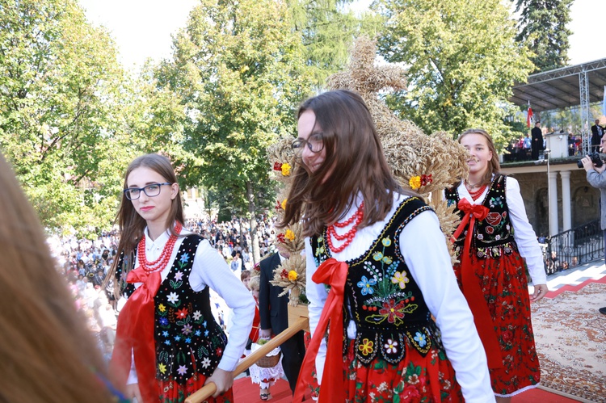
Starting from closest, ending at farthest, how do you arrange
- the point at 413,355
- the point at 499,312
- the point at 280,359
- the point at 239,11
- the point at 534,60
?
the point at 413,355 < the point at 499,312 < the point at 280,359 < the point at 239,11 < the point at 534,60

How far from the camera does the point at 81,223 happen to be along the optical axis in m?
12.8

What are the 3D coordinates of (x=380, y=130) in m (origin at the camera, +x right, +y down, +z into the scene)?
(0.45, -0.41, 2.51)

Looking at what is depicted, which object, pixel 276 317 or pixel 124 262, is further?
pixel 276 317

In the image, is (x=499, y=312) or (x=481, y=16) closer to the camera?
(x=499, y=312)

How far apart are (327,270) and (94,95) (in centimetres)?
1427

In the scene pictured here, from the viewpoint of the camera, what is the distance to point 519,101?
26375mm

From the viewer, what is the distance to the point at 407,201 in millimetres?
1661

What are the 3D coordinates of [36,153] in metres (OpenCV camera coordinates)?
(-7.06, -1.29, 11.46)

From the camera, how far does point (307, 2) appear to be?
69.1ft

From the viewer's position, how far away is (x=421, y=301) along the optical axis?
5.42 ft

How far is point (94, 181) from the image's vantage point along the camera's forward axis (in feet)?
44.6

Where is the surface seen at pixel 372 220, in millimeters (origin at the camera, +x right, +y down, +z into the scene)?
(268, 74, 1654)

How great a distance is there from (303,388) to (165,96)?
15727mm

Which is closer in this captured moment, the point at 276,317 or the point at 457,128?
the point at 276,317

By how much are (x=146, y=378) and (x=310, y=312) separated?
2.86 feet

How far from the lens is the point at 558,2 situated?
108ft

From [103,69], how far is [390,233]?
47.6 ft

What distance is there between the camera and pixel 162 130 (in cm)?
1631

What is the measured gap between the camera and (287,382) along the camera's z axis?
545 cm

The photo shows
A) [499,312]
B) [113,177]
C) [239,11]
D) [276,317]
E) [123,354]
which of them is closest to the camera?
[123,354]

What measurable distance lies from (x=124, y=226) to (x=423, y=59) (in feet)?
53.8

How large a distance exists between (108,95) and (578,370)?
14429mm
